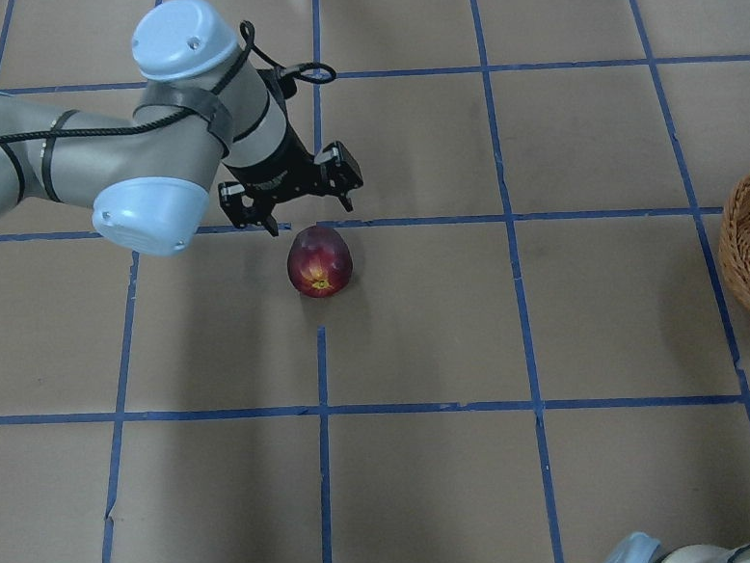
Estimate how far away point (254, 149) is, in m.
0.60
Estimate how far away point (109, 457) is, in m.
0.78
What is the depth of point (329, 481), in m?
0.75
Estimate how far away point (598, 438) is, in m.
0.76
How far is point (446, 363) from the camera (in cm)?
79.9
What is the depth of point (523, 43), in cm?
98.6
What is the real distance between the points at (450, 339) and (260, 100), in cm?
39.7
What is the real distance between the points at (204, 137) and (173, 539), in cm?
47.4
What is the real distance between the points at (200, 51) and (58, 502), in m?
0.55
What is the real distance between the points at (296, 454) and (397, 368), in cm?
15.5
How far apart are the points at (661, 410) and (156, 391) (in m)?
0.58
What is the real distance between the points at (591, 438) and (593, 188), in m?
0.32
